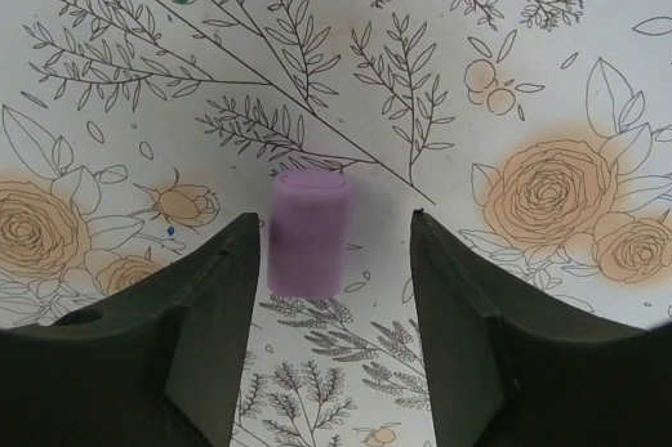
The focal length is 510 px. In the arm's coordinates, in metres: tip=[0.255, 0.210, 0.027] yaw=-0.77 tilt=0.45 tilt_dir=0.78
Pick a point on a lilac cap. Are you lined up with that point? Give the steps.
Lilac cap: at (311, 197)
Where the gripper would land: (335, 219)
Error right in the picture ≈ -0.007 m
Error up in the picture ≈ 0.007 m
Picture right, in the arm's axes = (cos(yaw), sin(yaw)) = (cos(-0.77), sin(-0.77)) = (0.718, -0.696)
Picture up, in the arm's axes = (-sin(yaw), cos(yaw)) = (0.696, 0.718)
Move = error right × picture right + error up × picture up = -0.007 × (0.718, -0.696) + 0.007 × (0.696, 0.718) = (0.000, 0.010) m
Target = tip + move = (0.255, 0.210) + (0.000, 0.010) = (0.255, 0.220) m
Distance to move = √(0.000² + 0.010²) = 0.010 m
Lined up (within 0.02 m)? 0.010 < 0.02, so yes
